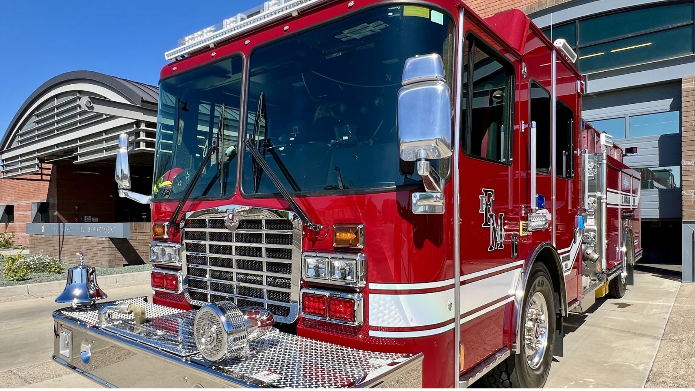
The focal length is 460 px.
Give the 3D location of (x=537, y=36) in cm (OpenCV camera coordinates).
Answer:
(144, -120, 345)

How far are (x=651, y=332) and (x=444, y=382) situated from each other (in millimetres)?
4365

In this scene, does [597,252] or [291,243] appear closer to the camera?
[291,243]

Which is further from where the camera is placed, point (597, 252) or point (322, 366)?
point (597, 252)

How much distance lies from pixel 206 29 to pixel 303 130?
1.32 meters

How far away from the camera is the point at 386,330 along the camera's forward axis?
2.17m

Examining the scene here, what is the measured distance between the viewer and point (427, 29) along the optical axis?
2.24 meters

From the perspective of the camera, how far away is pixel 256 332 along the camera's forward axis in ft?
7.28

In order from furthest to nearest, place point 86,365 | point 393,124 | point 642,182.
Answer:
point 642,182 > point 86,365 > point 393,124

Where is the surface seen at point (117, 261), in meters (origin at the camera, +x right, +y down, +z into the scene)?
(-5.45, 1.56, 10.80)

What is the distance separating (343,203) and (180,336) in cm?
116

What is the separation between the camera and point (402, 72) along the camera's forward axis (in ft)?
6.98

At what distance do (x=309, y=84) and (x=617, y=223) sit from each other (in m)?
5.38

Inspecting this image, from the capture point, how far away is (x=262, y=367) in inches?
80.3

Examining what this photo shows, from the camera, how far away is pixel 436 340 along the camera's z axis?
2184mm

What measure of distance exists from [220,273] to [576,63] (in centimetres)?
1144

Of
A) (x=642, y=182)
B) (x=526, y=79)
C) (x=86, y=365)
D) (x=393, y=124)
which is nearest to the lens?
(x=393, y=124)

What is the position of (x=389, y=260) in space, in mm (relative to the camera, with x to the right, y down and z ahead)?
(199, 306, 2146)

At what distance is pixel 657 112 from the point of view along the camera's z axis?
1062 cm

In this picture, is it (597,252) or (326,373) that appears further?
(597,252)

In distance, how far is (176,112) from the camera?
3.39 m

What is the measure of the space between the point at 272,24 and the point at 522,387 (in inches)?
113

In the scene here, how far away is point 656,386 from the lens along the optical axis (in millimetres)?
3668
